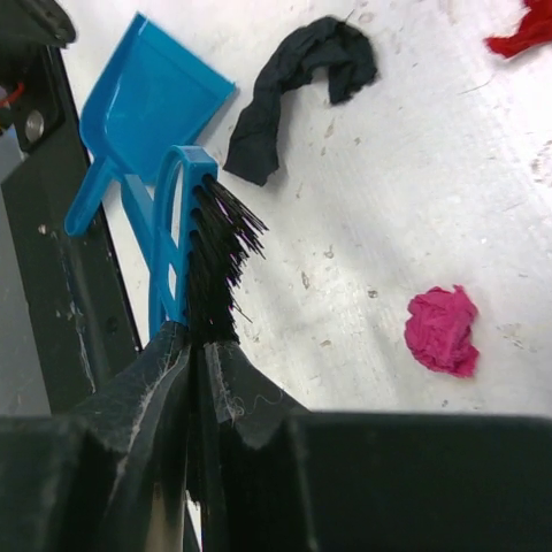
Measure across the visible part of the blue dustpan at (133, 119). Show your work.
Physical size: about 15.1 cm
Opposite edges: (77, 194), (187, 49)
Size in the image = sqrt((187 - 77)^2 + (194 - 49)^2) = 182 px
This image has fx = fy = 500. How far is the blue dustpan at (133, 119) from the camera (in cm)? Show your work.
Depth = focal length * physical size / size in the image = 500 * 15.1 / 182 = 41.5 cm
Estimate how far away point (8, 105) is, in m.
0.542
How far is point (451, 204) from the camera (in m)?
0.273
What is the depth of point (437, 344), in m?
0.252
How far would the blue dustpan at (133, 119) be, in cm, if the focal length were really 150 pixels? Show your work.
Depth = focal length * physical size / size in the image = 150 * 15.1 / 182 = 12.4 cm
